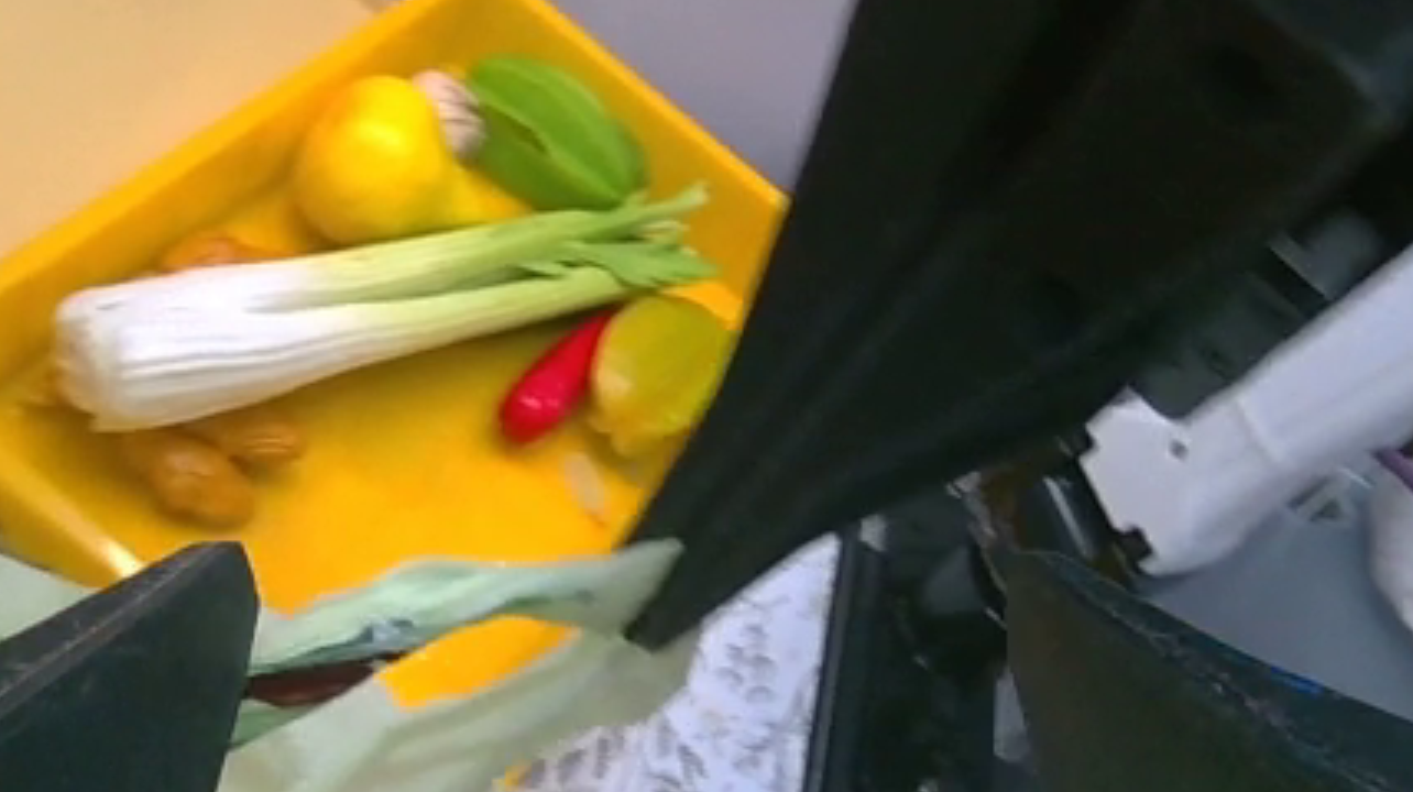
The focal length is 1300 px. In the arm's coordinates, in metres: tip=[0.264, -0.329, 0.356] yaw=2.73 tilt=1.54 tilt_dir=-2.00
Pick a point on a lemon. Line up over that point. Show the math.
Lemon: pixel (658, 361)
Spot straight below the gripper: (439, 779)
Gap right in the picture ≈ 0.144 m
Gap up in the picture ≈ 0.296 m
Picture right, in the arm's axes = (cos(yaw), sin(yaw)) = (cos(2.73), sin(2.73)) = (-0.916, 0.400)
Picture up, in the arm's axes = (-sin(yaw), cos(yaw)) = (-0.400, -0.916)
Move = gap right × picture right + gap up × picture up = 0.144 × (-0.916, 0.400) + 0.296 × (-0.400, -0.916) = (-0.250, -0.214) m
Goal = tip + move = (0.264, -0.329) + (-0.250, -0.214) = (0.014, -0.543) m
Length of the move = √((-0.250)² + (-0.214)²) = 0.329 m
Lined up before moving (within 0.02 m)? 0.329 ≥ 0.02, so no
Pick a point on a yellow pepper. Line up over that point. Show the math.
Yellow pepper: pixel (381, 176)
Spot straight below the gripper: (439, 779)
Gap right in the picture ≈ 0.006 m, after correcting for the viewing angle (in raw pixels, the point is left of the landing spot)
Gap up in the picture ≈ 0.333 m
Picture right, in the arm's axes = (cos(yaw), sin(yaw)) = (cos(2.73), sin(2.73)) = (-0.916, 0.400)
Picture up, in the arm's axes = (-sin(yaw), cos(yaw)) = (-0.400, -0.916)
Move = gap right × picture right + gap up × picture up = 0.006 × (-0.916, 0.400) + 0.333 × (-0.400, -0.916) = (-0.139, -0.303) m
Goal = tip + move = (0.264, -0.329) + (-0.139, -0.303) = (0.125, -0.632) m
Length of the move = √((-0.139)² + (-0.303)²) = 0.333 m
Lined up before moving (within 0.02 m)? 0.333 ≥ 0.02, so no
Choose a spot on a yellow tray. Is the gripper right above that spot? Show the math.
Yellow tray: pixel (411, 473)
Spot straight below the gripper: (439, 779)
Gap right in the picture ≈ 0.051 m, after correcting for the viewing angle (in raw pixels, the point is left of the landing spot)
Gap up in the picture ≈ 0.236 m
Picture right, in the arm's axes = (cos(yaw), sin(yaw)) = (cos(2.73), sin(2.73)) = (-0.916, 0.400)
Picture up, in the arm's axes = (-sin(yaw), cos(yaw)) = (-0.400, -0.916)
Move = gap right × picture right + gap up × picture up = 0.051 × (-0.916, 0.400) + 0.236 × (-0.400, -0.916) = (-0.141, -0.196) m
Goal = tip + move = (0.264, -0.329) + (-0.141, -0.196) = (0.123, -0.525) m
Length of the move = √((-0.141)² + (-0.196)²) = 0.241 m
Lined up (within 0.02 m)? 0.241 ≥ 0.02, so no
